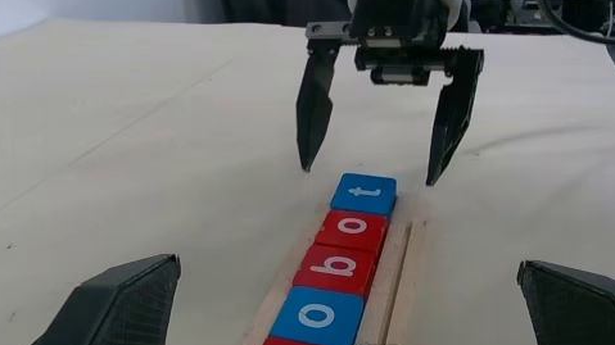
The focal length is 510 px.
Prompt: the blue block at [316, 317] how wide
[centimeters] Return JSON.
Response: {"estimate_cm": 3.0}

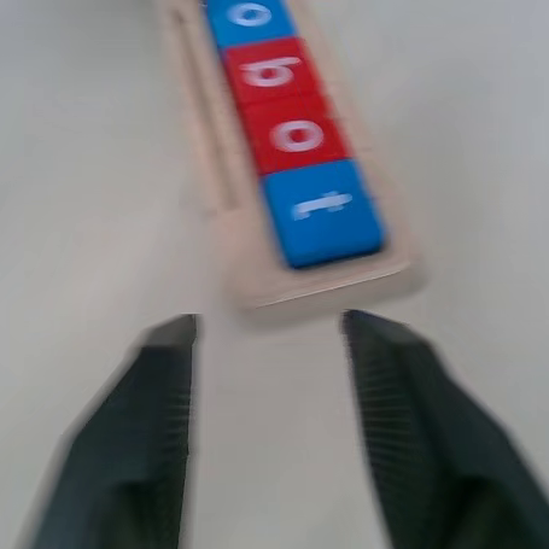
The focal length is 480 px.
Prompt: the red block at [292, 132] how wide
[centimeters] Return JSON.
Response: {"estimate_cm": 2.8}

